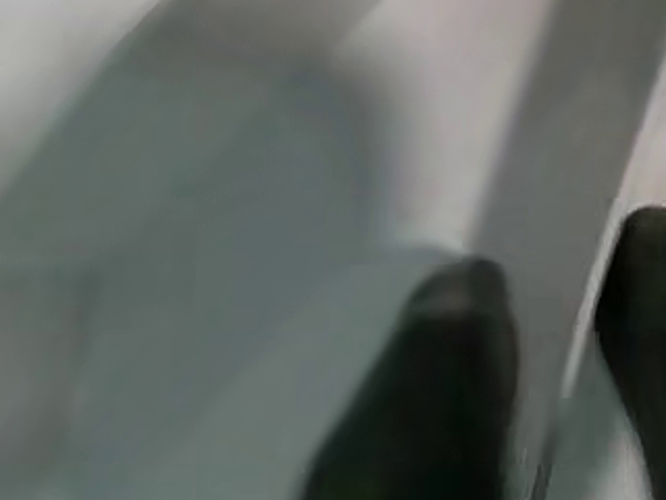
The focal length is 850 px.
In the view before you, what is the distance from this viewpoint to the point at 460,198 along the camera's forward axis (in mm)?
129

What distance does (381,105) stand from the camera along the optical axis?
0.14m

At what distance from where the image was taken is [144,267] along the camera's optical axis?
0.14 metres

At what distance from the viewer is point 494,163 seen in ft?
0.43

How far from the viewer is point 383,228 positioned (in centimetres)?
13.2

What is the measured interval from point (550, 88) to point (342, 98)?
0.03m

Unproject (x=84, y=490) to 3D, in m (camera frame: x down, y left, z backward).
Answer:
(0.036, 0.037, -0.143)

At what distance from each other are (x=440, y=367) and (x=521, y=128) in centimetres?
6.6

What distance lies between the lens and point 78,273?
0.14 metres

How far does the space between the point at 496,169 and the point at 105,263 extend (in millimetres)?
64

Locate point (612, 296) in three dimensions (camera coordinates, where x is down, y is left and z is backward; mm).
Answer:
(5, -30, -88)

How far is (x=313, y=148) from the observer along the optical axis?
139mm

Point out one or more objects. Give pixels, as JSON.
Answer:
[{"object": "thin upright rib", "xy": [648, 128]}]

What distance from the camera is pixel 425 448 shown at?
69 millimetres
